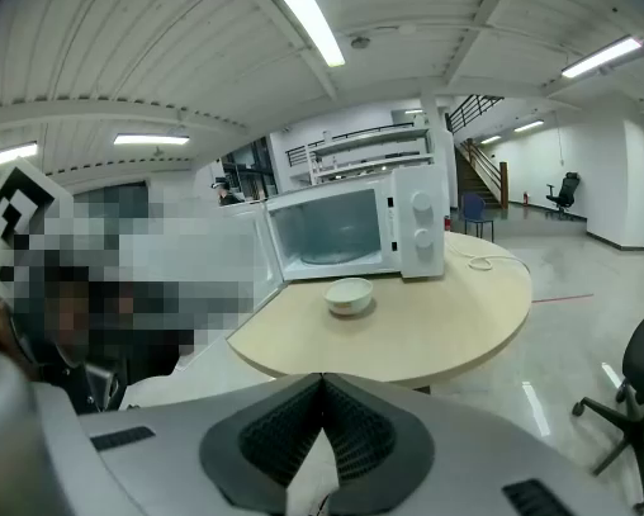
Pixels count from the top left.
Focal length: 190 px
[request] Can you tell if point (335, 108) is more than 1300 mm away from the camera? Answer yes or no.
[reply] yes
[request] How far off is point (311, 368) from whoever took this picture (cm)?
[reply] around 25.4 cm
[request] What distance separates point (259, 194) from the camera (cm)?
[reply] around 590.3 cm
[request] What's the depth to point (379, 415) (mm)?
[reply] around 54 mm
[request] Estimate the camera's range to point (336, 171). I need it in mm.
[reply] around 3037 mm
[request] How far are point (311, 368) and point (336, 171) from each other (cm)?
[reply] around 320.8 cm
